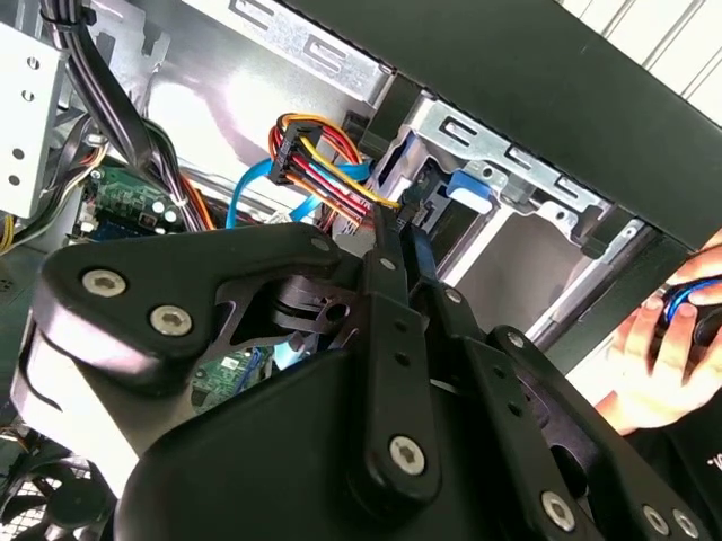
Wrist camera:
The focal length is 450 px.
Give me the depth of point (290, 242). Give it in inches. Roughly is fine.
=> 4 inches.
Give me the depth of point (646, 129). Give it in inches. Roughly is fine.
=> 5 inches.
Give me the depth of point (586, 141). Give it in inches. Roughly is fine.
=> 6 inches.
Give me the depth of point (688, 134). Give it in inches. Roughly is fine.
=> 6 inches.
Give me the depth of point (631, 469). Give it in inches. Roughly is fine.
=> 3 inches.
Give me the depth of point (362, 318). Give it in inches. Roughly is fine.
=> 4 inches.
